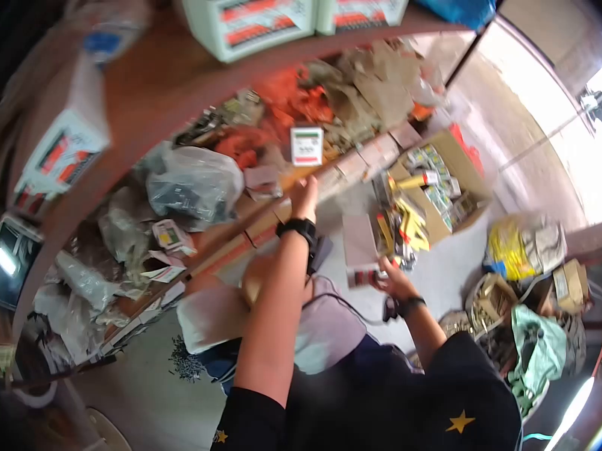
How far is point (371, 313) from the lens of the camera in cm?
79.6

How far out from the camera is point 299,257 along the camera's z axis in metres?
0.331

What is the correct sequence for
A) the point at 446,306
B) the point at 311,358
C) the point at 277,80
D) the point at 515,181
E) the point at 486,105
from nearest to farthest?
the point at 311,358, the point at 277,80, the point at 446,306, the point at 515,181, the point at 486,105

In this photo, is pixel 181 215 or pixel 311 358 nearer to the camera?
pixel 311 358

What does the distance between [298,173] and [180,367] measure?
824mm

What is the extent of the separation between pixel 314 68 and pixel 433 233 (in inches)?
29.23

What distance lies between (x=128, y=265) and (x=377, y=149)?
865 millimetres

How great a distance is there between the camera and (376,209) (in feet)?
2.895

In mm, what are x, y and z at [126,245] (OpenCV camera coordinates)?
(-407, 45, 426)

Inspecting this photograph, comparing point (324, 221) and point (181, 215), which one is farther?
point (324, 221)

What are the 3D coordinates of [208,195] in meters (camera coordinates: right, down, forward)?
(-0.199, -0.065, 0.468)

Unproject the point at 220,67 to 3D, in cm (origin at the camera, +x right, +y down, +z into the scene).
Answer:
(-8.5, -16.4, 18.9)

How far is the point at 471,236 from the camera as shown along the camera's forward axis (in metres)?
0.833

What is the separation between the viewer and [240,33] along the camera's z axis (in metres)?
0.156

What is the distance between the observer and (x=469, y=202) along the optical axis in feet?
2.706

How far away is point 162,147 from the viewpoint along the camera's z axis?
0.394 metres

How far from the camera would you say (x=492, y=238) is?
0.807 m

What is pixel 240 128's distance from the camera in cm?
51.4

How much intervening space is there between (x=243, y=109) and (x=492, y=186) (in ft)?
3.829

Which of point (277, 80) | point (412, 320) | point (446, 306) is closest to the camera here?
point (412, 320)

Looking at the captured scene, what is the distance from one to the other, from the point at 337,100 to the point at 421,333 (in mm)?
585

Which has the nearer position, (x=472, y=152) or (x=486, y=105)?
(x=472, y=152)

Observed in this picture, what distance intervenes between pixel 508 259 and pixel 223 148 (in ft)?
3.800
